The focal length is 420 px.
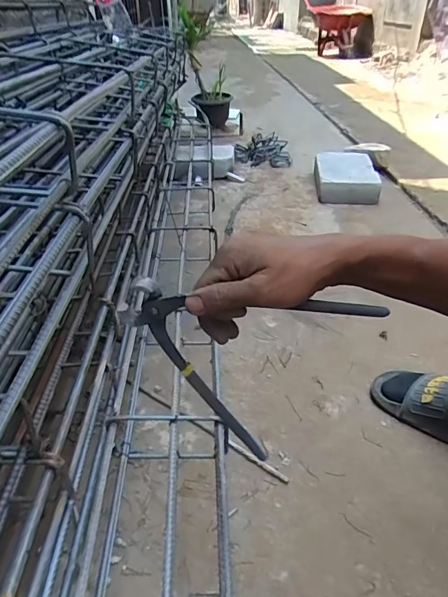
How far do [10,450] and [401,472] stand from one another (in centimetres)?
50.4

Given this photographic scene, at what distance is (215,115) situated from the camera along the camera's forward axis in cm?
204.6

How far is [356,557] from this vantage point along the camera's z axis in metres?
0.508

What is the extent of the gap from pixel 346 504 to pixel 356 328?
0.358 metres

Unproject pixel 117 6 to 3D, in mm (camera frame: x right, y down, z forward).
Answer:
(-339, -933, 1356)

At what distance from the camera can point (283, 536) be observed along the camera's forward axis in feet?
1.738

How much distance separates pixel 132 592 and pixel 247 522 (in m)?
0.156

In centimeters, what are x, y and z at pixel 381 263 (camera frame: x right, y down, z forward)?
(12.5, -2.8, 33.7)

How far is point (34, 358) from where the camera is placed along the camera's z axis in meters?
0.293

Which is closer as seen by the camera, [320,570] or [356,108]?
[320,570]

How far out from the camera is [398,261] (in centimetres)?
33.7

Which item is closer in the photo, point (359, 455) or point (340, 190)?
point (359, 455)

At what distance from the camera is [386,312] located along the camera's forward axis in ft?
1.116

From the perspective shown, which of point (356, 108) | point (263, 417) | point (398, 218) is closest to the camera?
point (263, 417)

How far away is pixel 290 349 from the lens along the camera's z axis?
0.805 m

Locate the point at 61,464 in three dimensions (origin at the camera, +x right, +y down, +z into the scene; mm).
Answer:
(-150, 153, 390)

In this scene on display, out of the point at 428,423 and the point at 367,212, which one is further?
the point at 367,212

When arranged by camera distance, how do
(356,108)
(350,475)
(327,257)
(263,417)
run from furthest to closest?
1. (356,108)
2. (263,417)
3. (350,475)
4. (327,257)

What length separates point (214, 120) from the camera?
2122mm

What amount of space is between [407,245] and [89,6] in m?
1.752

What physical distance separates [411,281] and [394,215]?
1.046 m

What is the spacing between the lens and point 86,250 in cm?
38.7

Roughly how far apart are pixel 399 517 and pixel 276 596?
0.188 meters
